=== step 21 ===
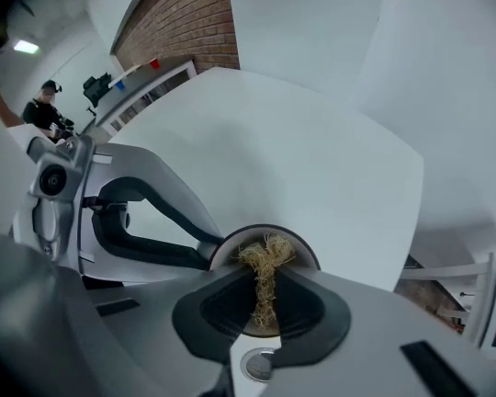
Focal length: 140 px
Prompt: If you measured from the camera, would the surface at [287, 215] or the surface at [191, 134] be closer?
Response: surface at [287, 215]

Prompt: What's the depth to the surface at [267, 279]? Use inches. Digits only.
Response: 3.8

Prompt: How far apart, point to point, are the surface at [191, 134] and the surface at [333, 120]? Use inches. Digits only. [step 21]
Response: 12.5

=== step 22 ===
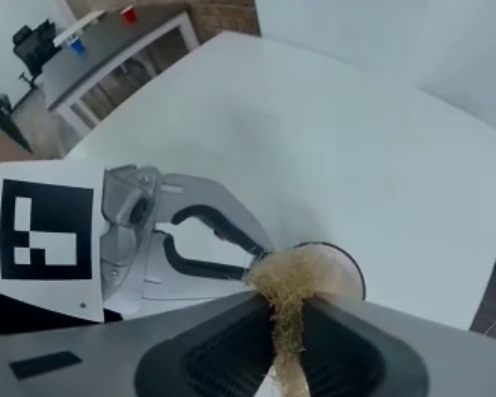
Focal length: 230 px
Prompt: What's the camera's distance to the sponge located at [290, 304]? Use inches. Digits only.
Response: 3.8

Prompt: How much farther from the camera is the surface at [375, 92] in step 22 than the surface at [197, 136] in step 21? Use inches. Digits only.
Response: 2.8

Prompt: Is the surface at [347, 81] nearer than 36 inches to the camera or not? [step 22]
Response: Yes.

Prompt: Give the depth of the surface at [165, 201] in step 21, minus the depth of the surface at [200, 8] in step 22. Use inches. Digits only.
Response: -30.4

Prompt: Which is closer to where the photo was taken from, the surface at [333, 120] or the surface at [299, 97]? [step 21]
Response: surface at [333, 120]

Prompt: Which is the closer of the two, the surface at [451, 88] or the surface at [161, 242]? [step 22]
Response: surface at [161, 242]

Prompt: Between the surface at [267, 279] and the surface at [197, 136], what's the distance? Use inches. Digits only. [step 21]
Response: 11.5

